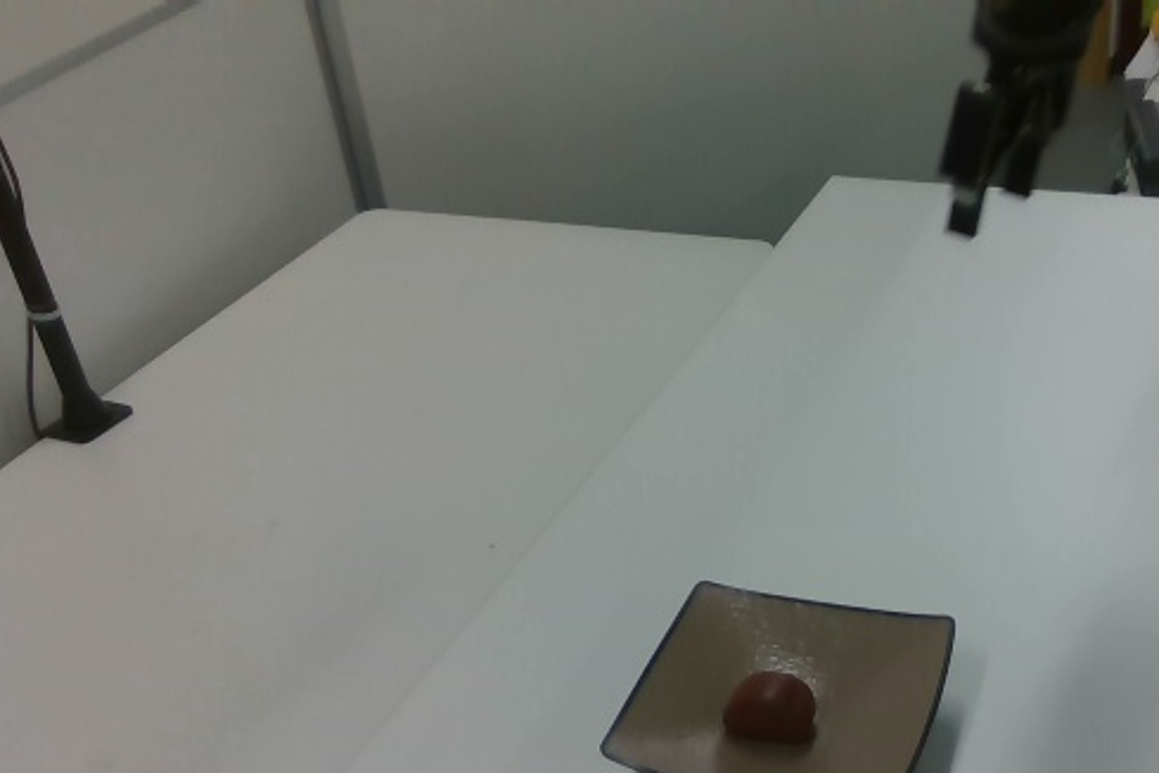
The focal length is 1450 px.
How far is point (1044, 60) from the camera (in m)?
0.91
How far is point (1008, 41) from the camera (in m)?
0.90
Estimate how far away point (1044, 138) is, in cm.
100.4
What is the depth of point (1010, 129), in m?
0.94
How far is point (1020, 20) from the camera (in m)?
0.90
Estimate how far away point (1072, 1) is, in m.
0.89
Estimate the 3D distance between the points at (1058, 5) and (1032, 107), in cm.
6.8
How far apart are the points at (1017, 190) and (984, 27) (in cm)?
14.8
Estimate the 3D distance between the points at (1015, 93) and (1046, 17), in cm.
5.0
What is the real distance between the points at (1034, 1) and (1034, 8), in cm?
0.4
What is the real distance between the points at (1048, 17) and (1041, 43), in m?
0.02
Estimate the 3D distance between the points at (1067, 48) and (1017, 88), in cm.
3.8
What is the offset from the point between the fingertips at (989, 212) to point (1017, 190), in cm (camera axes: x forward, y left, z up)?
2.8, -2.5, 2.2
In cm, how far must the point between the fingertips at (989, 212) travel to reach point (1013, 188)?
4.4
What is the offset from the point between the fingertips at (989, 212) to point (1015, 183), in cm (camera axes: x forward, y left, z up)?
2.7, -2.3, 2.7
